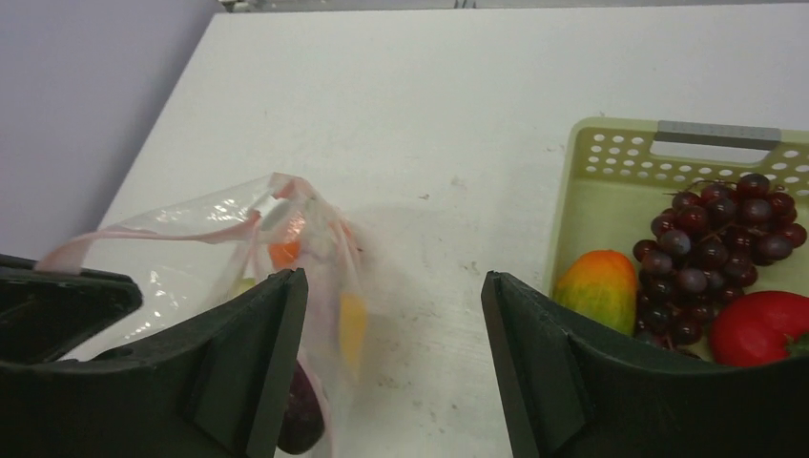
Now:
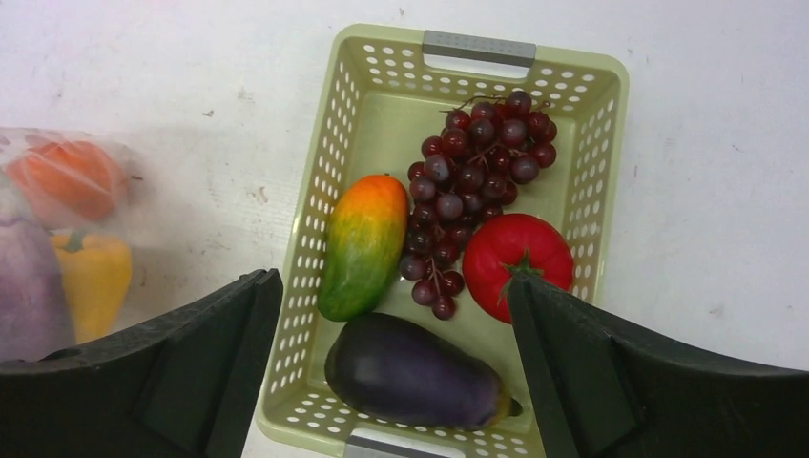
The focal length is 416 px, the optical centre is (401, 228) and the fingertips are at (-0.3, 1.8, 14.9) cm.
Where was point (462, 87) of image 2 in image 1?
[681, 173]
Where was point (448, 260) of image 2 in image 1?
[692, 338]
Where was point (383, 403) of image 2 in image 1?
out of view
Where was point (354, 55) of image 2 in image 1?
[581, 145]
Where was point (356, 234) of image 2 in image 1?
[595, 303]
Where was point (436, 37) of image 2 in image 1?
[671, 126]
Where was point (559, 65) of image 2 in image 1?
[806, 147]
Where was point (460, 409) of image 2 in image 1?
out of view
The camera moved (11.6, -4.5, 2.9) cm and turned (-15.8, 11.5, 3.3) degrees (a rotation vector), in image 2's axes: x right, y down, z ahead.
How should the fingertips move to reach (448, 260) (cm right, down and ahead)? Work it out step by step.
Match in image 1: (692, 338)
Lens distortion: small
Corrected for the turn = (692, 338) rotated by (15.8, -11.5, -3.3) degrees = (578, 203)
Disparity in x = 578 - 448 = 130 px
Pixels from centre = 578 - 401 = 177 px
Depth = (focal length × move right - pixels from centre × move ahead) / disparity = (416 × 11.6 - 177 × 2.9) / 130 = (4825.6 - 513.3) / 130 = 4312.3 / 130 = 33.2 cm
Right of the camera = (x - centre x) × depth / focal length = (448 - 401) × 33.2 / 416 = 3.8 cm
Down from the camera = (y - centre y) × depth / focal length = (260 - 228) × 33.2 / 416 = 2.6 cm
From the fingertips = (right, down, depth) - fingertips = (3.8, 2.6, 33.2) - (-0.3, 1.8, 14.9) = (4.1, 0.8, 18.3) cm
Is that point where the fingertips would close? no
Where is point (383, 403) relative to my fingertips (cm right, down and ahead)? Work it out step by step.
Match in image 1: out of view, so can't triangulate
Depth by eye ≈ 28.5 cm
Right of the camera = (x - centre x) × depth / focal length = (383 - 401) × 28.5 / 416 = -1.2 cm
Down from the camera = (y - centre y) × depth / focal length = (403 - 228) × 28.5 / 416 = 12.0 cm
From the fingertips = (right, down, depth) - fingertips = (-1.2, 12.0, 28.5) - (-0.3, 1.8, 14.9) = (-0.9, 10.2, 13.6) cm
Is that point where the fingertips would close? no
